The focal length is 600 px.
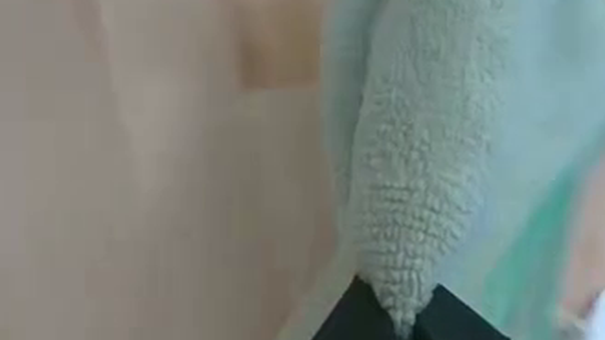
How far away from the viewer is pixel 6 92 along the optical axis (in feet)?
0.614

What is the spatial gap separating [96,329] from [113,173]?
0.050 meters

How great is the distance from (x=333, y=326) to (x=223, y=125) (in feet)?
0.437

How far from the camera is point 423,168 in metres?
0.103

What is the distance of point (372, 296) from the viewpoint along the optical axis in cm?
9.0

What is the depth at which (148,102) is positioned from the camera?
19.8 cm

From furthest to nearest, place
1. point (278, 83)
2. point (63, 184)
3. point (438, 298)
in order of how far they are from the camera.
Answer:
point (278, 83) → point (63, 184) → point (438, 298)

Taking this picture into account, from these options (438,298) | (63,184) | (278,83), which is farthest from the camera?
(278,83)

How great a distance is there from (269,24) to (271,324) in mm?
104

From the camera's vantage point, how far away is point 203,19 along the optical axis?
0.674 feet

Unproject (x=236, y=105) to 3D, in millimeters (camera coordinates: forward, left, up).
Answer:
(205, 22, 22)

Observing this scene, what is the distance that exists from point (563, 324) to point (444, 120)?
0.163 metres

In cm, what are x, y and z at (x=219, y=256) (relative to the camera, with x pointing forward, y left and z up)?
(19.8, 2.7, -2.9)

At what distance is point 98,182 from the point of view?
191 mm

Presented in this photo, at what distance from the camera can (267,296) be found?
20.1cm

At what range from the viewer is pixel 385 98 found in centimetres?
10.6

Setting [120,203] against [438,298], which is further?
[120,203]

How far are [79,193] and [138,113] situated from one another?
0.032 meters

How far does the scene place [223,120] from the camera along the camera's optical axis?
204 mm

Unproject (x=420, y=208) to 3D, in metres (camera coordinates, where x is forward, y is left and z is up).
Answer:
(0.099, -0.020, -0.007)

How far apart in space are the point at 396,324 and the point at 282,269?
12.3cm

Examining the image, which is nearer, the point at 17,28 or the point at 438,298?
the point at 438,298
